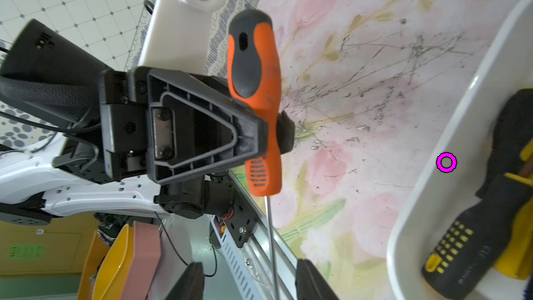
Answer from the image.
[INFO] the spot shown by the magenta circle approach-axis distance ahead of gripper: 7.6 centimetres
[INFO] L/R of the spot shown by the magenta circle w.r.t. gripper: right
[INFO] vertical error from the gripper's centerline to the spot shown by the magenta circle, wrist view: up 1.0 centimetres
